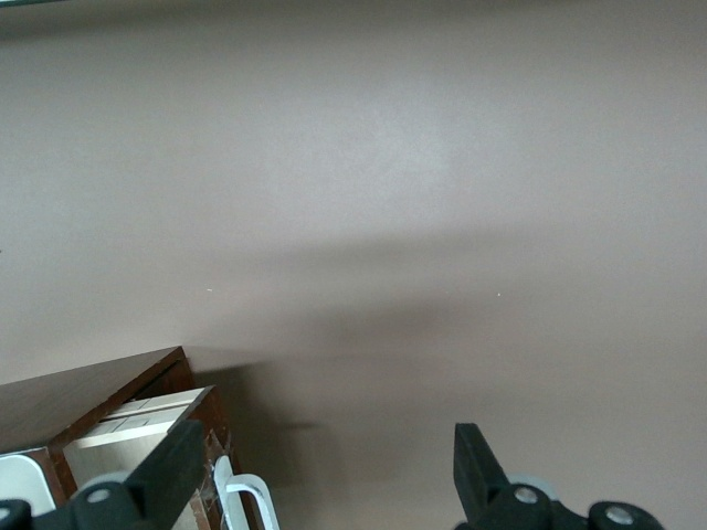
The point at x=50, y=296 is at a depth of 52.1 cm.
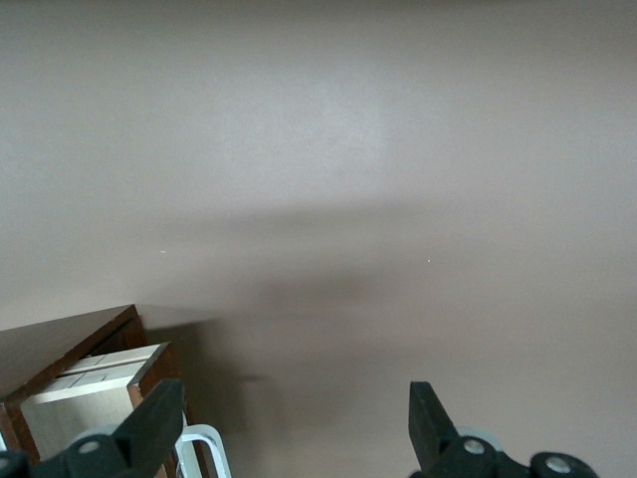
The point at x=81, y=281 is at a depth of 48.9 cm.
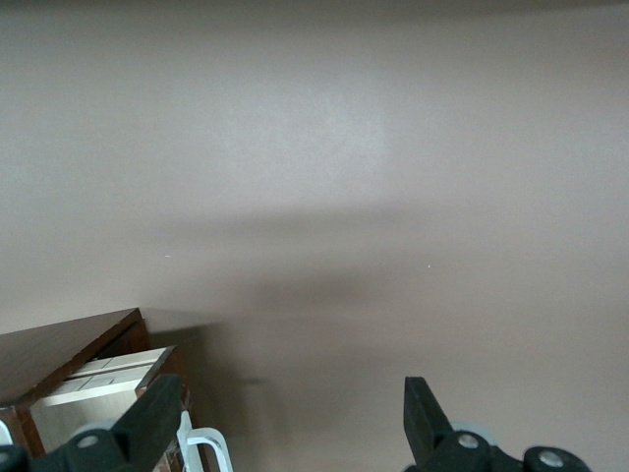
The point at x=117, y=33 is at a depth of 43.6 cm.
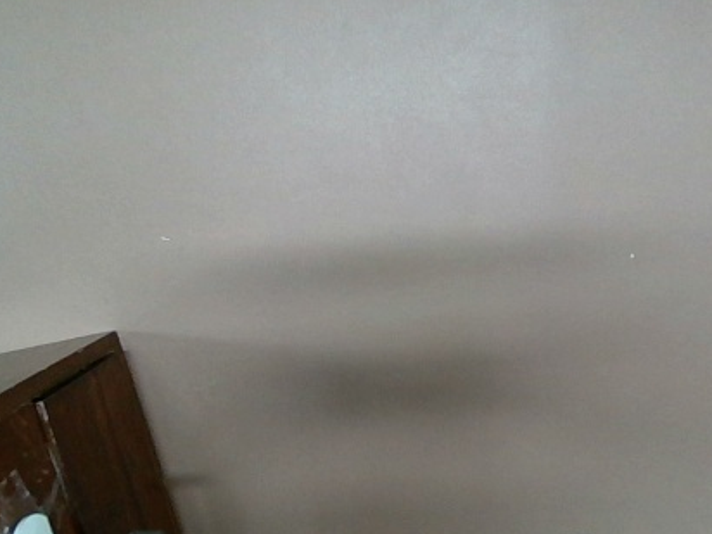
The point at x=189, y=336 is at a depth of 50.6 cm.
